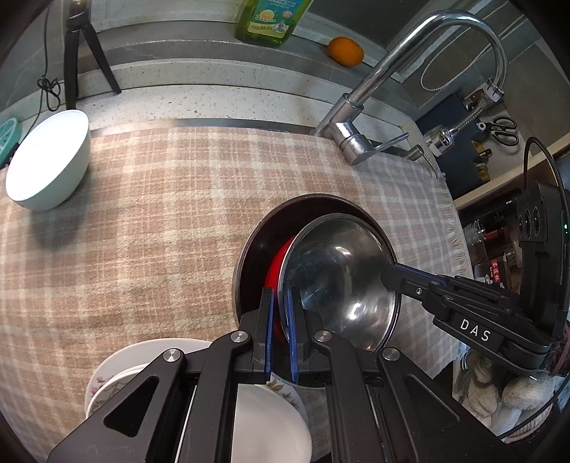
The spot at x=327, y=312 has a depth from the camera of 0.16 metres.
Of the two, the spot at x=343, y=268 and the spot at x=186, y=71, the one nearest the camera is the spot at x=343, y=268.
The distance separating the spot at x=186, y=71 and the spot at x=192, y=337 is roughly 0.38 metres.
